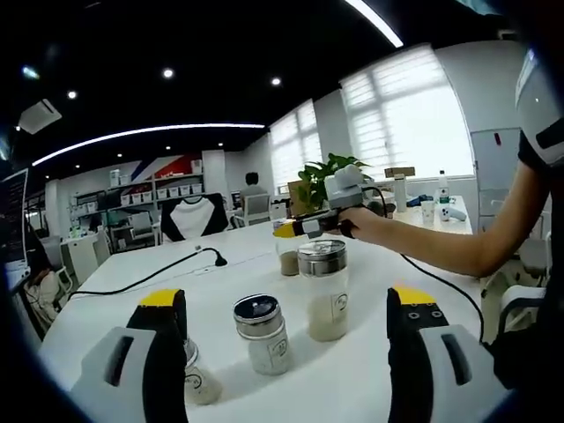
camera depth of the tall jar near column 323, row 291: 17.5 centimetres
farther from camera (pixel column 251, row 149 vs the short jar near column 263, row 333): Pixel column 251, row 149
sensor-to-pixel column 352, row 100 distance: 233.9 centimetres
pixel column 358, row 262 distance to camera: 41.4 centimetres
pixel column 423, row 102 vs pixel column 392, row 220 closest: Pixel column 392, row 220
more remote of pixel column 286, row 147 and pixel column 385, row 231: Pixel column 286, row 147
